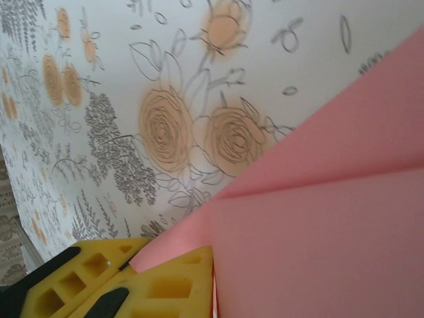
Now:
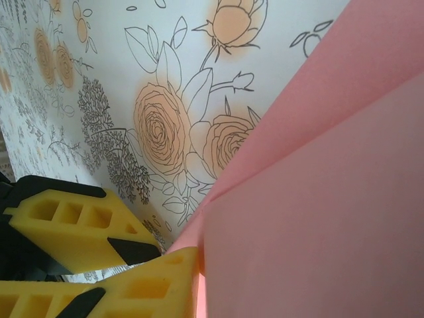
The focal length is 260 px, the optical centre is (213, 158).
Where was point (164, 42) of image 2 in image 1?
[166, 52]
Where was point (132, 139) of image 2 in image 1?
[138, 144]
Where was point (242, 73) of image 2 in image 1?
[234, 70]
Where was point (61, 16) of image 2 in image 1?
[70, 41]
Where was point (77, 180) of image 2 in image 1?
[83, 194]
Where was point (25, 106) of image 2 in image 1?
[30, 130]
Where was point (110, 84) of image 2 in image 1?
[116, 96]
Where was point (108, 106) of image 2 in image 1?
[114, 117]
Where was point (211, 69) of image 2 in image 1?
[207, 70]
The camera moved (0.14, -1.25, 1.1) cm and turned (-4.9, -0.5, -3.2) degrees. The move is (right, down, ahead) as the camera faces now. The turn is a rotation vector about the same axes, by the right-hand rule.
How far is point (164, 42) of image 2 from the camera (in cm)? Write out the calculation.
Match in image 1: (166, 52)
Lens distortion: small
Corrected for the turn = (166, 52) rotated by (4.9, 0.5, 3.2) degrees = (173, 23)
Disparity in y = 23 − 42 = -19 px
Pixels from centre = 23 − 158 = -135 px
Depth = (focal length × move down − pixels from centre × move ahead) ÷ disparity = (260 × (-1.25) − (-135) × 1.1) ÷ (-19) = (-325 − (-148.5)) ÷ (-19) = -176.5 ÷ (-19) = 9.3 cm
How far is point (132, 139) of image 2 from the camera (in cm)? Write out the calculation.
Match in image 1: (138, 144)
Lens distortion: small
Corrected for the turn = (138, 144) rotated by (4.9, 0.5, 3.2) degrees = (141, 117)
Disparity in y = 117 − 139 = -22 px
Pixels from centre = 117 − 158 = -41 px
Depth = (focal length × move down − pixels from centre × move ahead) ÷ disparity = (260 × (-1.25) − (-41) × 1.1) ÷ (-22) = (-325 − (-45.1)) ÷ (-22) = -279.9 ÷ (-22) = 12.7 cm
